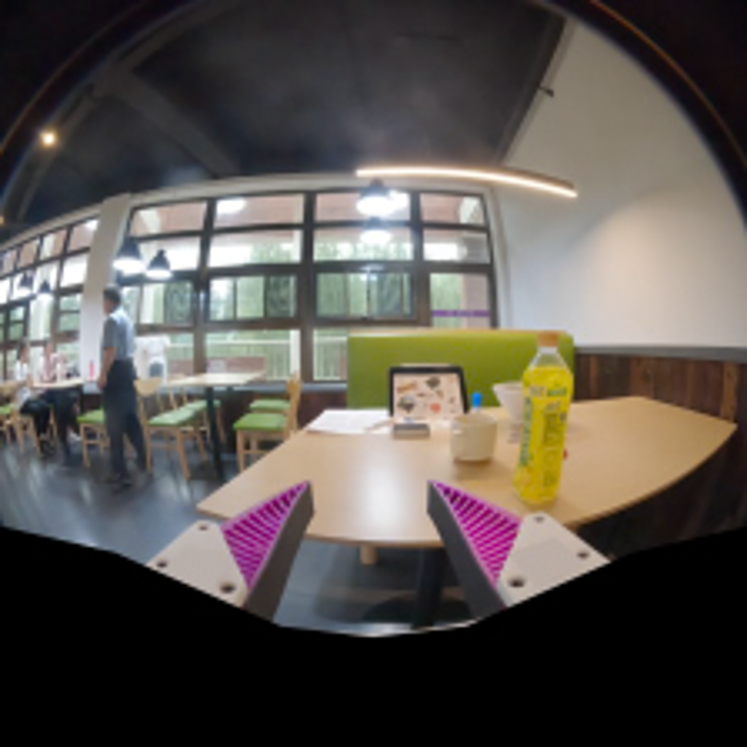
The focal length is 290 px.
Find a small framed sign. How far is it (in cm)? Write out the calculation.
Location: (428, 395)
Edge pixels: (391, 393), (465, 393)
Apparent size = 465 - 391 = 74 px
Physical size ≈ 23.6 cm
Depth = focal length · physical size / apparent size = 290 · 23.6 / 74 = 92.5 cm
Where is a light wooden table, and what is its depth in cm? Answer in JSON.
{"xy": [368, 485], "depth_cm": 40.6}
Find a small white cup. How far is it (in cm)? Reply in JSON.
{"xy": [475, 435], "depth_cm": 46.4}
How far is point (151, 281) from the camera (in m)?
2.775
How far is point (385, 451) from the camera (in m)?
0.555
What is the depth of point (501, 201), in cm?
272.1
